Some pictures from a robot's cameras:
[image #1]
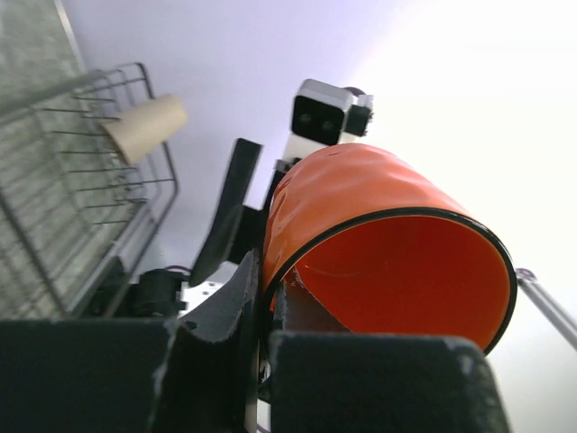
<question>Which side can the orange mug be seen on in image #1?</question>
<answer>right</answer>
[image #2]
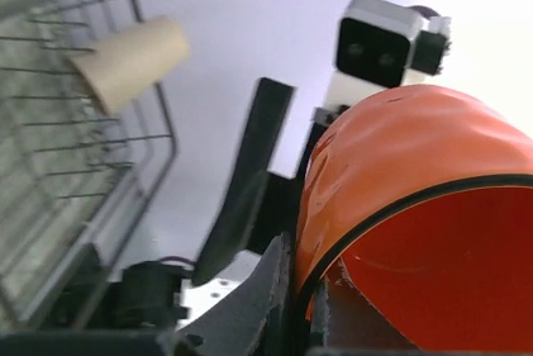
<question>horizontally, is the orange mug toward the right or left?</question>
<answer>right</answer>
